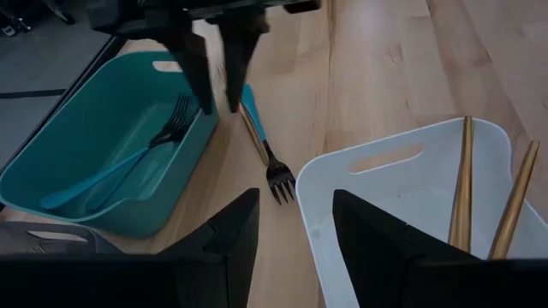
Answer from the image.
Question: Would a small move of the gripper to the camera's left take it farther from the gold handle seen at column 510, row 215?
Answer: Yes.

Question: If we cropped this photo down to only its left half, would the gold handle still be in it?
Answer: No.

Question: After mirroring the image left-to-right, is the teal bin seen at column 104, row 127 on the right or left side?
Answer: Right.

